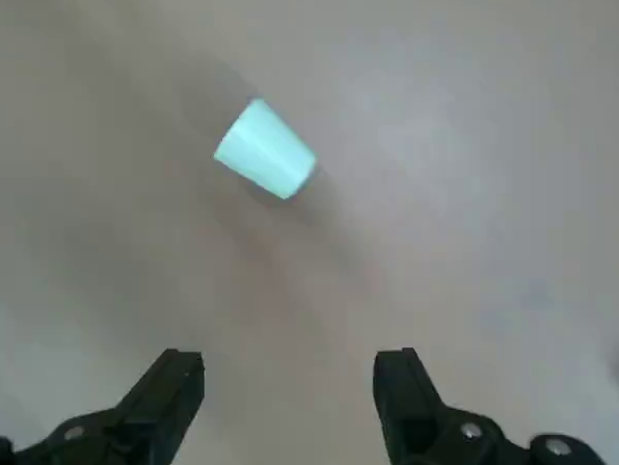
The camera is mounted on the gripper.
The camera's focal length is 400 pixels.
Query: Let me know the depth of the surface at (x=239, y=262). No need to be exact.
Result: Approx. 18 in
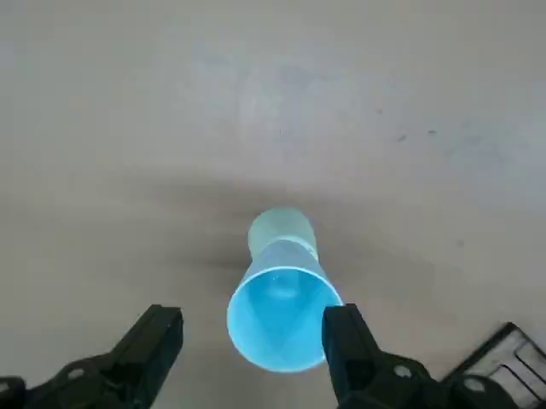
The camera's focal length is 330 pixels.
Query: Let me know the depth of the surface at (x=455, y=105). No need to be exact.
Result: Approx. 14 in
